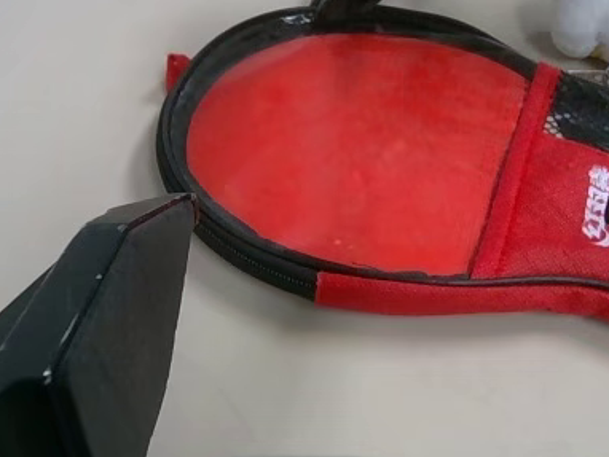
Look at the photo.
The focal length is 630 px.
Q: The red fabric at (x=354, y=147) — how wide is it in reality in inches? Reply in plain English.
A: About 5.2 inches across.
